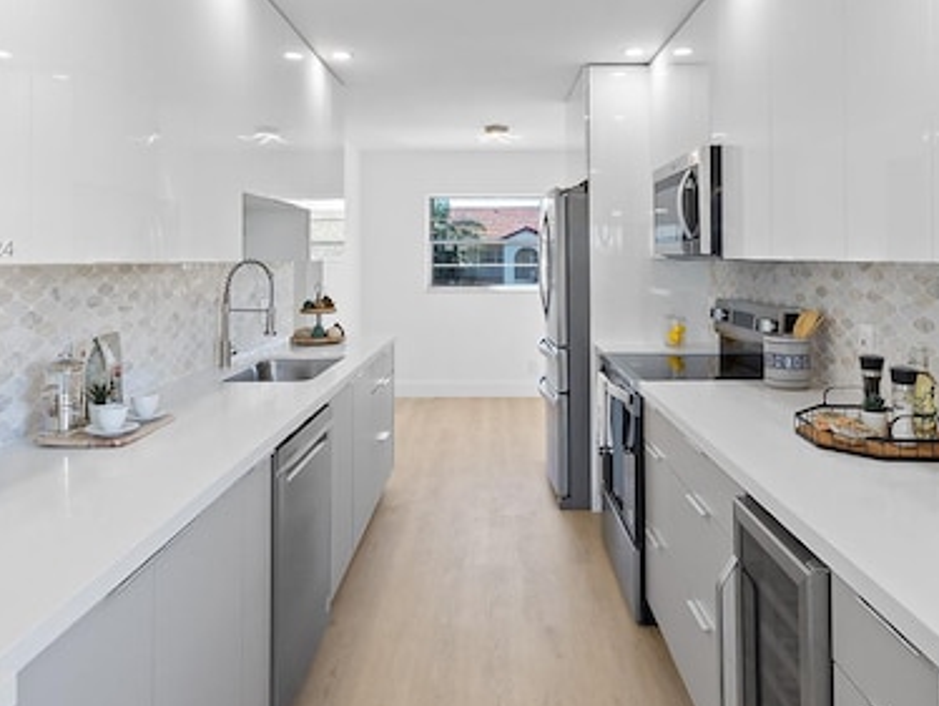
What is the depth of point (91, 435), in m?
2.00
